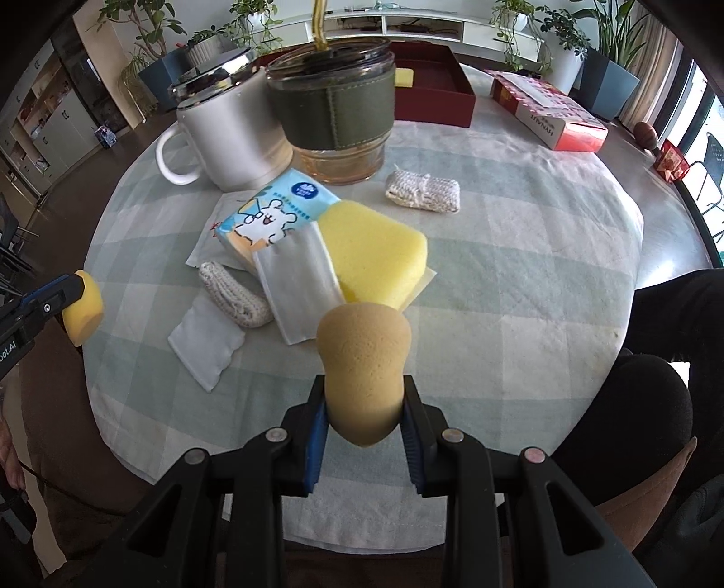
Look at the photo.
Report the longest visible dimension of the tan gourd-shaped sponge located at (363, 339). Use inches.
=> 2.1
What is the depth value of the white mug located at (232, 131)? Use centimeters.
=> 15.7
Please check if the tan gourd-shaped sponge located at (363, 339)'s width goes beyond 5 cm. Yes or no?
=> No
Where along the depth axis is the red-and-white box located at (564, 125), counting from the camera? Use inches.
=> 7.2
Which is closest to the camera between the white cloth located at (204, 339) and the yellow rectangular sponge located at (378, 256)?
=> yellow rectangular sponge
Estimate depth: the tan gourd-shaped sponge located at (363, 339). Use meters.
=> 0.098
